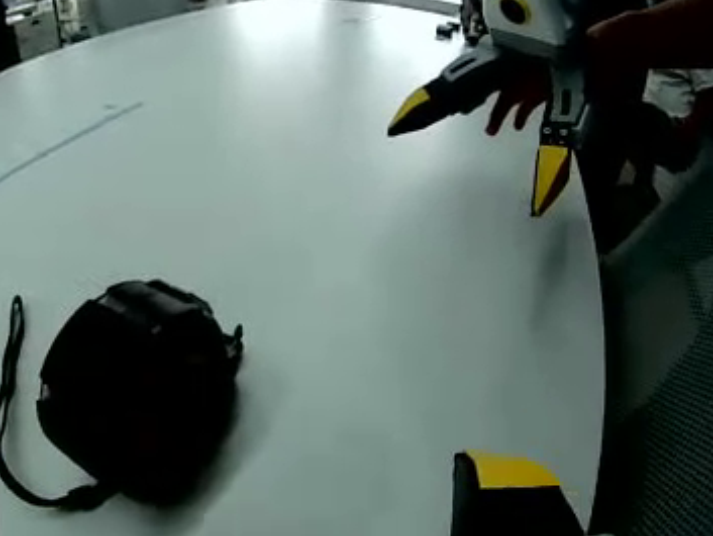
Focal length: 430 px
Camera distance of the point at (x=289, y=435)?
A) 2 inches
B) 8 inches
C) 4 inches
B
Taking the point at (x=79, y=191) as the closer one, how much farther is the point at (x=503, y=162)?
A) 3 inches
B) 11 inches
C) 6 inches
C
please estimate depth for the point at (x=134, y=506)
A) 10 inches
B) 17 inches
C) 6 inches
C
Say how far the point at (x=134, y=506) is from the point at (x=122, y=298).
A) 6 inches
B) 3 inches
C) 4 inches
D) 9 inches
C
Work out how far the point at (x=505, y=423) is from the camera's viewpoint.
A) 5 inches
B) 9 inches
B
